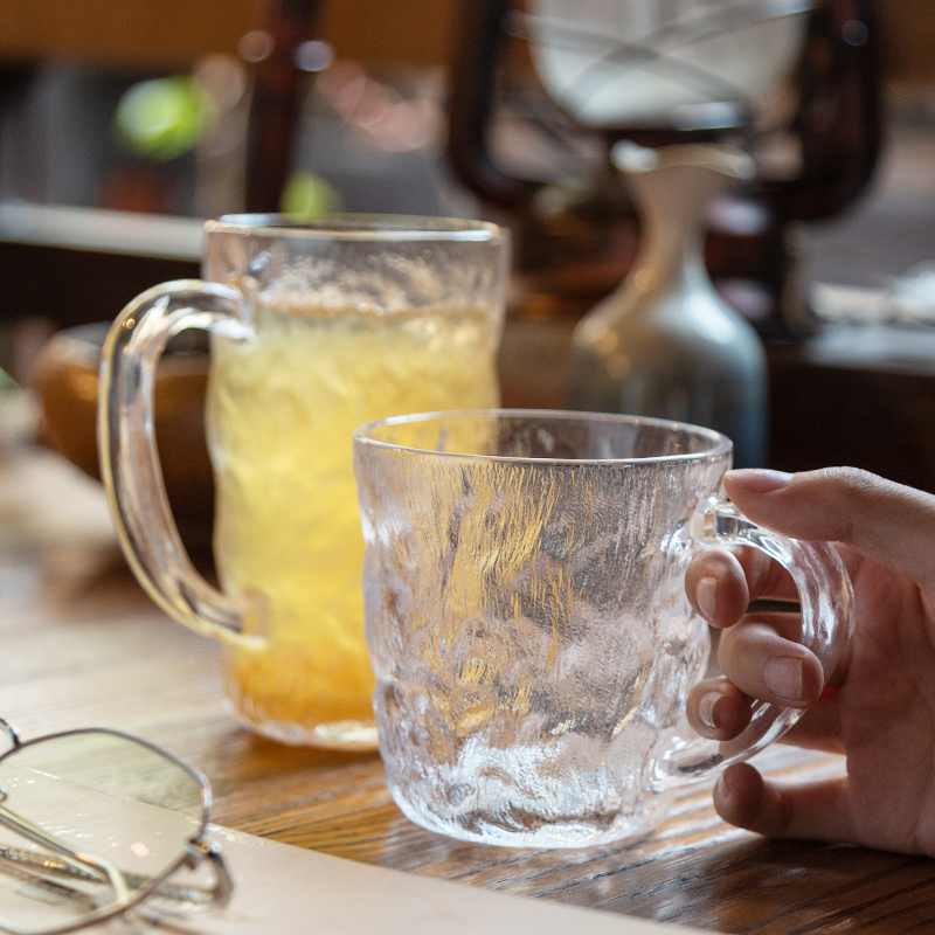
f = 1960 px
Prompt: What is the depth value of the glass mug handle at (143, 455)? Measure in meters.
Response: approximately 0.532 meters

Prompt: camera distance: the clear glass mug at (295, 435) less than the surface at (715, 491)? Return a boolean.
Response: false

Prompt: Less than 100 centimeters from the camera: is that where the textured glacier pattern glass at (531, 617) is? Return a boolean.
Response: true

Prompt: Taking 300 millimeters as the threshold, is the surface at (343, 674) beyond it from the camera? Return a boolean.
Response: true

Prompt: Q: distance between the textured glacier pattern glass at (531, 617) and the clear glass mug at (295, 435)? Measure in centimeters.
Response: approximately 11.8 centimeters

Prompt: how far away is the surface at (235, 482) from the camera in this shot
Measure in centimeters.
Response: approximately 55.1 centimeters

